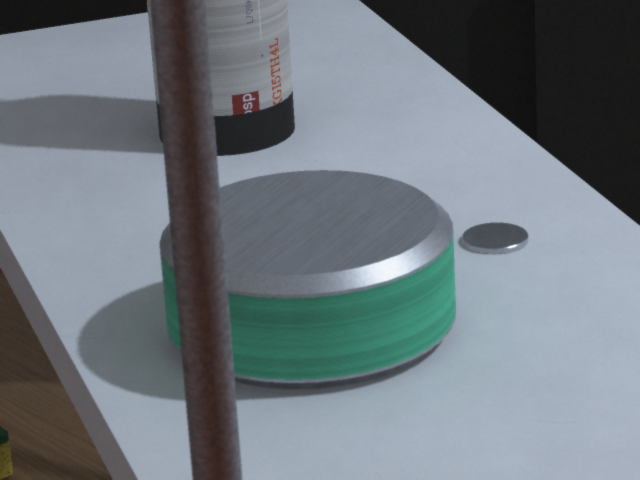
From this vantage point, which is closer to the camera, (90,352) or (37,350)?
(90,352)

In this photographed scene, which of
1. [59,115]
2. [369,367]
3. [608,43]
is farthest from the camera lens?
[608,43]

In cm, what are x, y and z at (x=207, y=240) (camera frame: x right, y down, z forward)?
(-2.3, 0.0, 47.4)

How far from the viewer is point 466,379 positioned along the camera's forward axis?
25.07 inches

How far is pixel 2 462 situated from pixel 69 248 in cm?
47.1

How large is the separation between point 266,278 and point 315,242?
0.025m

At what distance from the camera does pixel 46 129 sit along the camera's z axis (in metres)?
0.840

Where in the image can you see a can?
[329,277]

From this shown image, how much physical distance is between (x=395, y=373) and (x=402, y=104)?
21.9cm

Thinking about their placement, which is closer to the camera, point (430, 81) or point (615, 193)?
point (430, 81)

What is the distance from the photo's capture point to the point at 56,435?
1235mm

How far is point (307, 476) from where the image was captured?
23.28 inches

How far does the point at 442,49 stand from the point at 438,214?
0.473m

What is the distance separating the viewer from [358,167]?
0.788 m

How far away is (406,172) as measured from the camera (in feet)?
2.563

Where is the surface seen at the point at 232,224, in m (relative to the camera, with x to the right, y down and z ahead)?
(-0.025, -0.004, 0.658)

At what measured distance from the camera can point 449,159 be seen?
790 millimetres

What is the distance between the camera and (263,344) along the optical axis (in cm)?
62.9
